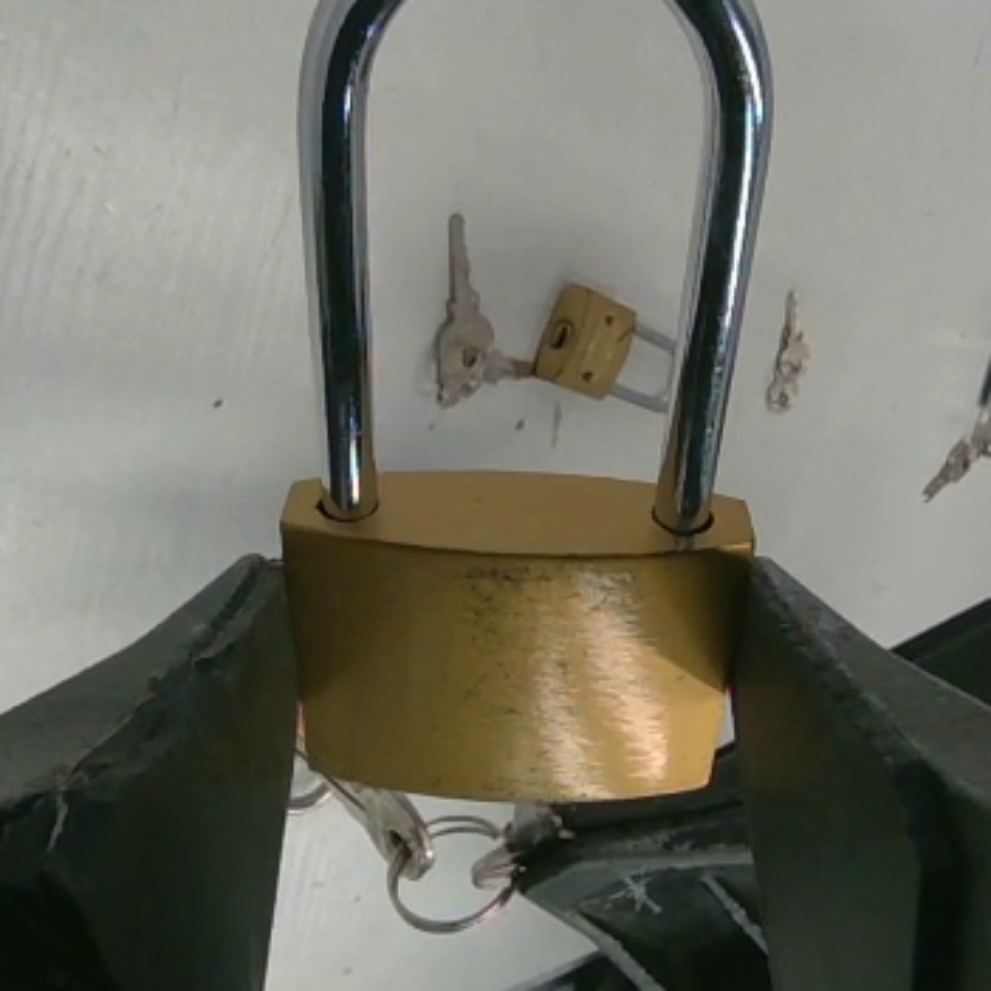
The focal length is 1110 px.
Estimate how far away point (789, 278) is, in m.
0.413
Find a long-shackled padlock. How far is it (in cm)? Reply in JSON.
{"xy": [515, 636], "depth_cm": 13.4}
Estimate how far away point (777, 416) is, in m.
0.439
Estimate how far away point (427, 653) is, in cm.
13.6
